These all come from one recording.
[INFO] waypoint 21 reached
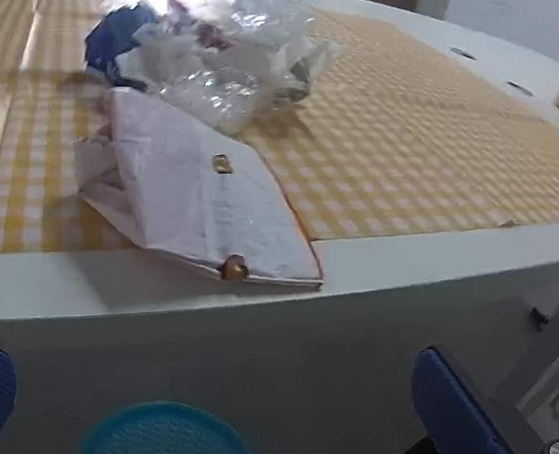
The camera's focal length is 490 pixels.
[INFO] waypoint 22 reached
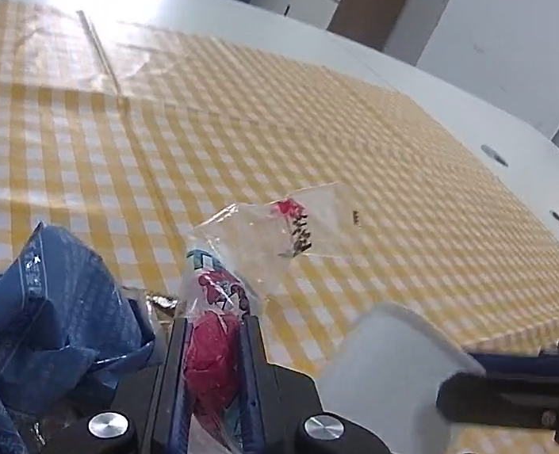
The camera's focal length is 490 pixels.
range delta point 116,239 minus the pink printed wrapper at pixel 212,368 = 13.2 centimetres
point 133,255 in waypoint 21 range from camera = 24.2 centimetres
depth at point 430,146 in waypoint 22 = 67.0 centimetres
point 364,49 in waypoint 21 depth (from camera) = 77.1 centimetres
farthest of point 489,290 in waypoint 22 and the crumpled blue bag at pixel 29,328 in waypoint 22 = point 489,290 in waypoint 22
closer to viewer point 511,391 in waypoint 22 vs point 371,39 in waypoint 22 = point 511,391 in waypoint 22
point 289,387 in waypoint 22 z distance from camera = 9.9 centimetres
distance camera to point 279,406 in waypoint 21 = 102.6 centimetres
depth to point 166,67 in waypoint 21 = 37.3 centimetres
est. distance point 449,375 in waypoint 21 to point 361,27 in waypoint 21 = 97.0 centimetres
